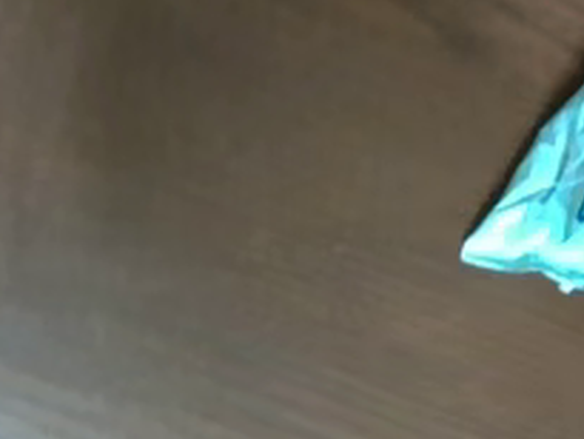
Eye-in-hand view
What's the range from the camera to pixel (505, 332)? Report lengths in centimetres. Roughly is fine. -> It's roughly 35 centimetres from the lens.
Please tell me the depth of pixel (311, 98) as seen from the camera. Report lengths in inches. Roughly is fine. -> The camera is 13 inches from pixel (311, 98).
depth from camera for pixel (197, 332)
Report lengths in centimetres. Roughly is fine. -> About 32 centimetres.
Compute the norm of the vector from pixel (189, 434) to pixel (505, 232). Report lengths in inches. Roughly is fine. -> approx 5 inches
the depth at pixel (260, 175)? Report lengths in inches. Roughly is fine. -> Around 13 inches.
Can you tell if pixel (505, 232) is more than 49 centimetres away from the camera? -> no
